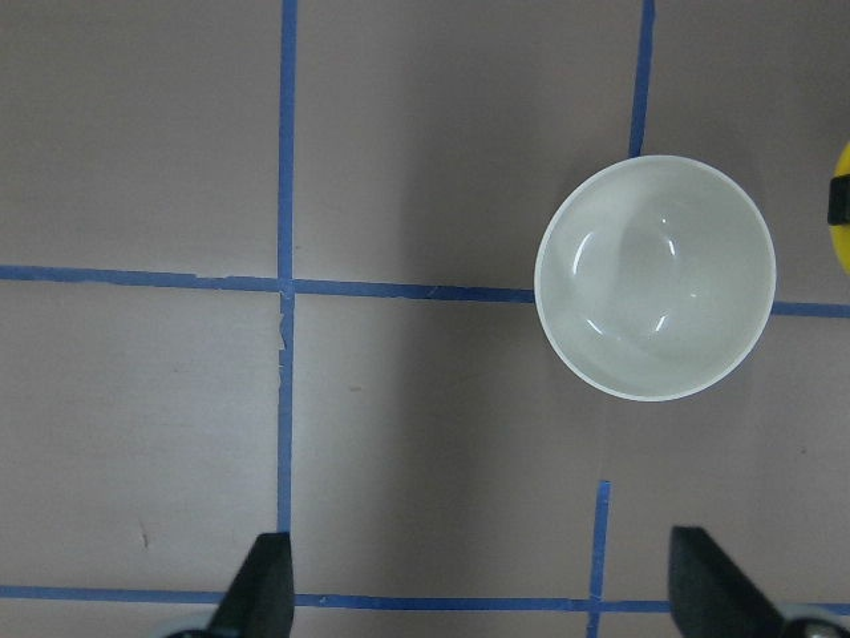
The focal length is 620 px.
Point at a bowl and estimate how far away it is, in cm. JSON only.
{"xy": [656, 265], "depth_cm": 44.7}
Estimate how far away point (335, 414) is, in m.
0.462
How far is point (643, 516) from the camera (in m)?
0.485
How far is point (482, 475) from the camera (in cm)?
47.5
